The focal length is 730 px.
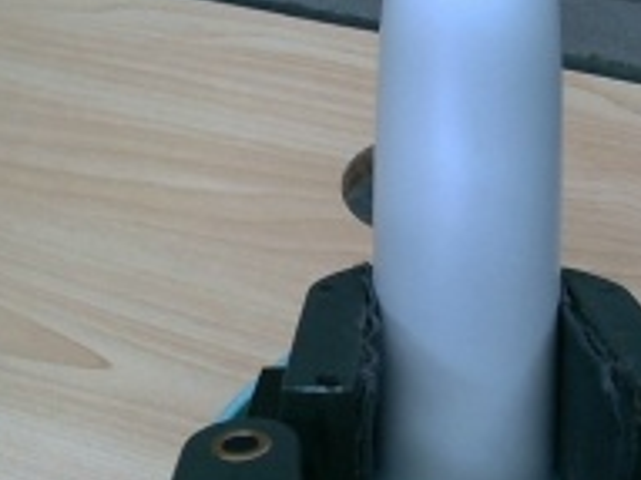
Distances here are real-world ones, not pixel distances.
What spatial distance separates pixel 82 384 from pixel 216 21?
0.19 m

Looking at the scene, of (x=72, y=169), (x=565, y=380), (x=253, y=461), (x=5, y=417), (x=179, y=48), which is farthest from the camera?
(x=179, y=48)

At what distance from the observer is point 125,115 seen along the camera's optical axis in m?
0.31

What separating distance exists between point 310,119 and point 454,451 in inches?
8.81

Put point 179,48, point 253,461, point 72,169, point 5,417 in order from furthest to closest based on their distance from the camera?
1. point 179,48
2. point 72,169
3. point 5,417
4. point 253,461

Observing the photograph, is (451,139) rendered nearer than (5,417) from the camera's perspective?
Yes

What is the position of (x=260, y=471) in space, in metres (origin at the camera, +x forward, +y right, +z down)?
(0.066, -0.005, 0.021)

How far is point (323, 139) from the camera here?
288 millimetres

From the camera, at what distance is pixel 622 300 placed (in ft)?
0.29

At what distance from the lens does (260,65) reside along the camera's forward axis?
0.32 meters

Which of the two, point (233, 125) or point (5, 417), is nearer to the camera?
point (5, 417)

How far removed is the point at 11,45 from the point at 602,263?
0.28 meters

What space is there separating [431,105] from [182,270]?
0.579ft

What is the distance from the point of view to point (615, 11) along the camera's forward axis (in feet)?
4.32

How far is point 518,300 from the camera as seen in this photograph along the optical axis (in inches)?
3.42

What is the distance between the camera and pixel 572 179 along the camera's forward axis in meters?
0.26

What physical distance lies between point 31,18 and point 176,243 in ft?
0.56

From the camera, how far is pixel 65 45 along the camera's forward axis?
34.5 cm

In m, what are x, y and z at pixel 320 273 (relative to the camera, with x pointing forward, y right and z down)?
(0.244, 0.001, 0.011)

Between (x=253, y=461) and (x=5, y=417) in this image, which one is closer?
(x=253, y=461)

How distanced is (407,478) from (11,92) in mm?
290

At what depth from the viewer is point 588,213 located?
0.820 ft

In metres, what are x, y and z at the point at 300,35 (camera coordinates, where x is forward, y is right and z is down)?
(0.336, -0.008, -0.092)
